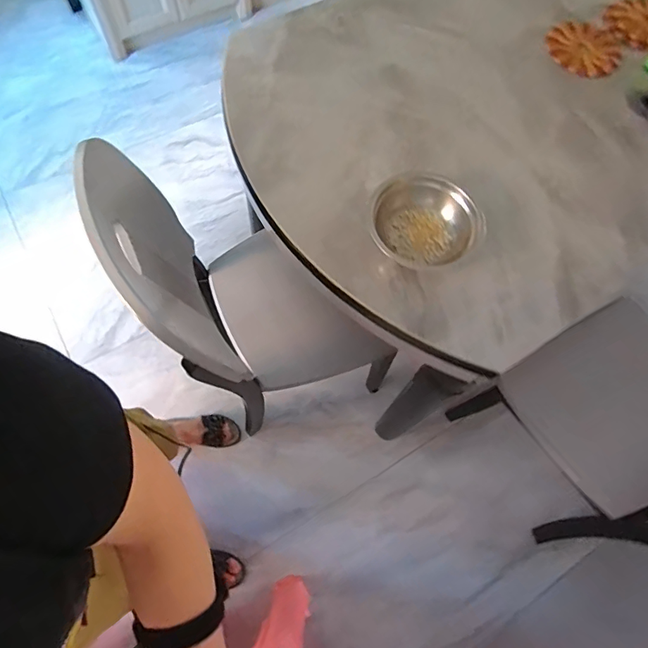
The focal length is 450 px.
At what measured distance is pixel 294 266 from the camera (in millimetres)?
1057

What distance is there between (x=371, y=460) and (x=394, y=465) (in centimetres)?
6.6

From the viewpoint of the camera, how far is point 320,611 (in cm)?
118.5

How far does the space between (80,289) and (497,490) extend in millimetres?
1416

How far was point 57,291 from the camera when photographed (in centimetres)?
144.8

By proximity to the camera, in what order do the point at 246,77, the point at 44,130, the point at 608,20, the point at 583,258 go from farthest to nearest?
the point at 44,130, the point at 608,20, the point at 246,77, the point at 583,258

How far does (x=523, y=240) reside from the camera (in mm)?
786

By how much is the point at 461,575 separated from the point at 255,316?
0.897m

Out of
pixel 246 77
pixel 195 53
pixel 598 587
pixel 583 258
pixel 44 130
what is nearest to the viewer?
pixel 583 258

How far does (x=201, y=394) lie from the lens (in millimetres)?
1358

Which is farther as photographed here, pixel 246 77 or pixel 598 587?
pixel 598 587

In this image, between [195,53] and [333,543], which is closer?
[333,543]

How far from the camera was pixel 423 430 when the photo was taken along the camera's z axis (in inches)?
52.86

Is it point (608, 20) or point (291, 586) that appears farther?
point (291, 586)

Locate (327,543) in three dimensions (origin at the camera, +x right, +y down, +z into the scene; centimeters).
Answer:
(1.1, 60.5, 124.2)

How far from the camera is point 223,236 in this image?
157.1 cm

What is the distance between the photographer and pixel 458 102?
0.849m

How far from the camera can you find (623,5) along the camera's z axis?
100.1 centimetres

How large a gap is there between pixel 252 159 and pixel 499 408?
99.7 cm

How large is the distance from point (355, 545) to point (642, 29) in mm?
1410

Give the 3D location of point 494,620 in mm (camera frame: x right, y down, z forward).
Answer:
(438, 764, 1159)

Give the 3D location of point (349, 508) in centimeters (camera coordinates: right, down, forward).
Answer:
(7.1, 52.2, 127.8)

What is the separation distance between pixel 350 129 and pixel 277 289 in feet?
1.283
